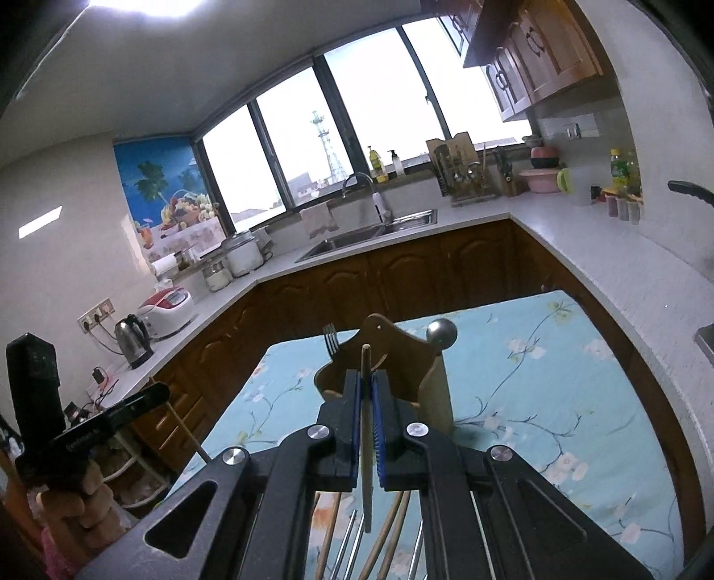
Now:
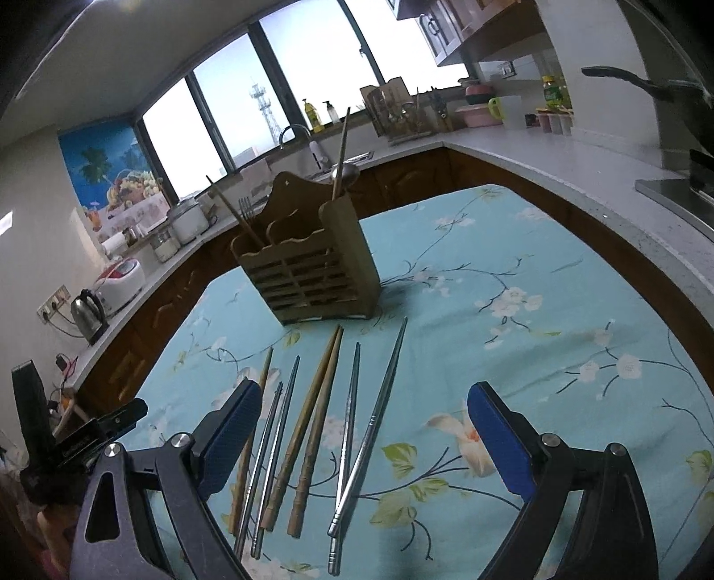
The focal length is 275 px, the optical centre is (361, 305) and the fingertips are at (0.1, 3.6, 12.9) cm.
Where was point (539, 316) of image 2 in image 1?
[580, 487]
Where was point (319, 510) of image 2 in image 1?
out of view
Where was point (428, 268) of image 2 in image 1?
[498, 413]
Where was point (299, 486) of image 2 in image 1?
out of view
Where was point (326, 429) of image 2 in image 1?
[395, 560]
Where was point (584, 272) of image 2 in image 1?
[629, 437]
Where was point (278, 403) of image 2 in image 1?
[352, 527]
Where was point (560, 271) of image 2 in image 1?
[610, 435]
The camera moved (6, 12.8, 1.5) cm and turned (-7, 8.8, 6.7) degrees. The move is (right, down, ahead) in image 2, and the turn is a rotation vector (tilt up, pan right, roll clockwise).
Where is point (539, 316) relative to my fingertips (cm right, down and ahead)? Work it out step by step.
Match in image 1: (580, 487)
Lens distortion: too large to triangulate
Estimated depth ≈ 20.5 cm
Right of the camera ≈ 15.7 cm
Down from the camera ≈ 1.0 cm
From the fingertips = (right, down, depth) − fingertips = (15.7, 1.0, 20.5) − (0.1, 3.6, 12.9) = (15.6, -2.6, 7.6) cm
Between the fingers? no
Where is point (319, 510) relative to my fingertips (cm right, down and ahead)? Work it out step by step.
Match in image 1: out of view, so can't triangulate
Estimated depth ≈ 14.8 cm
Right of the camera ≈ -2.8 cm
Down from the camera ≈ 14.1 cm
From the fingertips = (right, down, depth) − fingertips = (-2.8, 14.1, 14.8) − (0.1, 3.6, 12.9) = (-2.9, 10.5, 1.9) cm
Between the fingers? no
